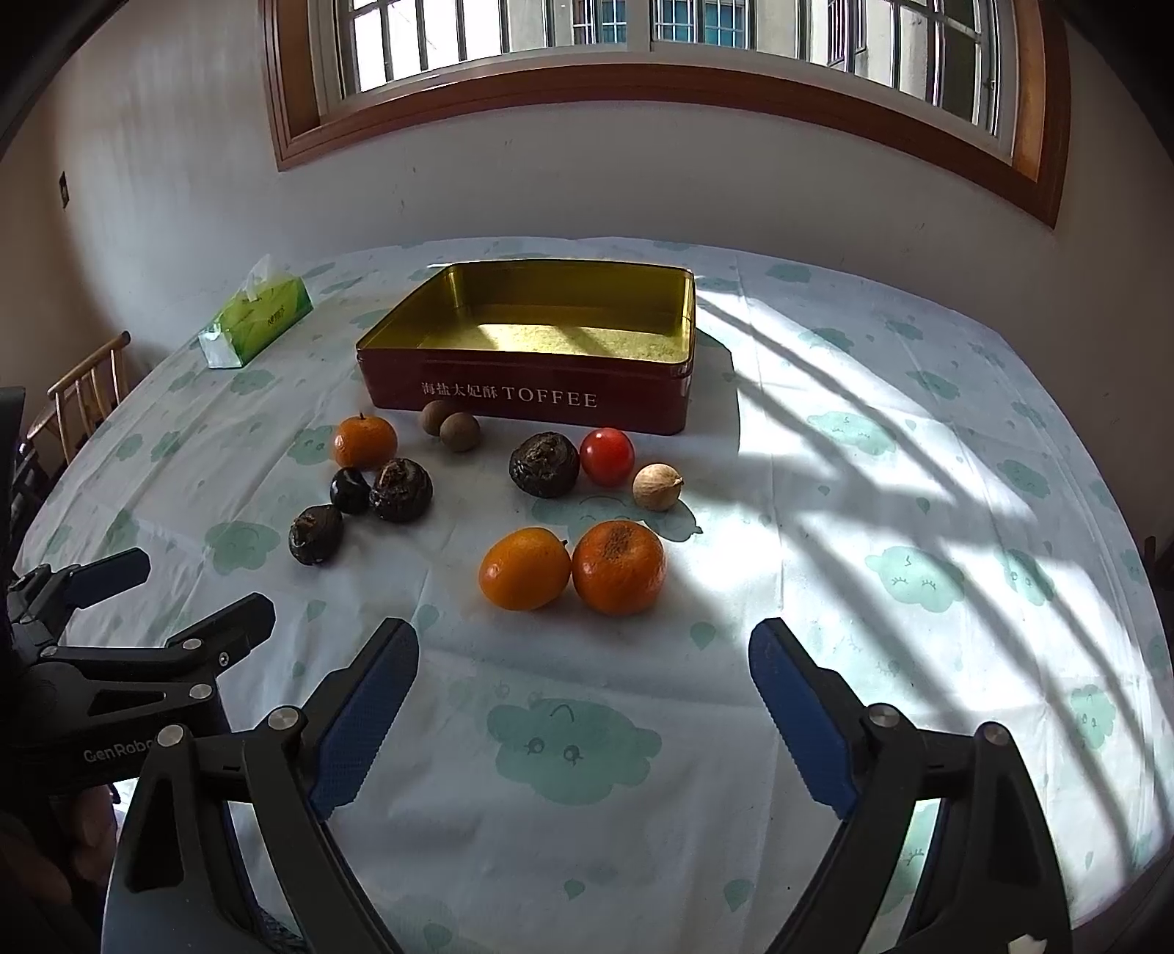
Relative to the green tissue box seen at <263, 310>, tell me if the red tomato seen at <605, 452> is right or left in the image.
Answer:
Right
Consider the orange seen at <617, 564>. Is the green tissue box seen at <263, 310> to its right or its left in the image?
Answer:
Left
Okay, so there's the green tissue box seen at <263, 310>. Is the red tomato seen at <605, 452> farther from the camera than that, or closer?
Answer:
Closer
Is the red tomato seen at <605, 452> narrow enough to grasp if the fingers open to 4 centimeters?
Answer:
Yes
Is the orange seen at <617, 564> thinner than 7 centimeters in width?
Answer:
Yes
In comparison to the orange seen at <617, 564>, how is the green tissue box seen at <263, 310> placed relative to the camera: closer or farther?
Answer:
Farther
